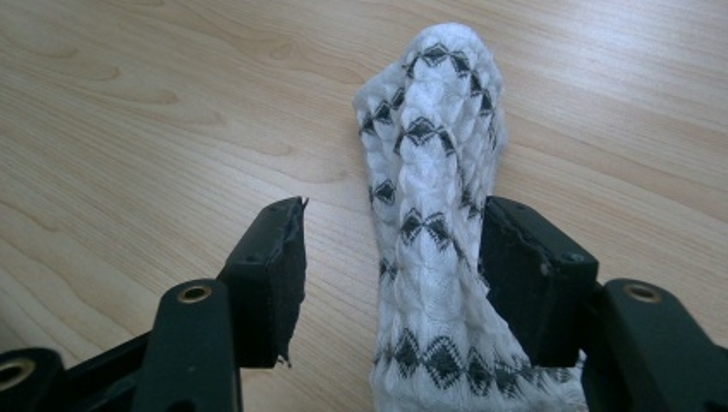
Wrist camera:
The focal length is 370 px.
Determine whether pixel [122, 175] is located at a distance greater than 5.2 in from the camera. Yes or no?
yes
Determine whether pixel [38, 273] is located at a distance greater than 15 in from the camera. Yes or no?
no
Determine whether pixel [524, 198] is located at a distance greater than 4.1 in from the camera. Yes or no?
yes
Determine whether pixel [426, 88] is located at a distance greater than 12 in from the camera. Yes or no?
no
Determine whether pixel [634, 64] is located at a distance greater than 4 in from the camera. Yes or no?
yes
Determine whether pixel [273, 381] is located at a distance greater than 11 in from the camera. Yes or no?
no
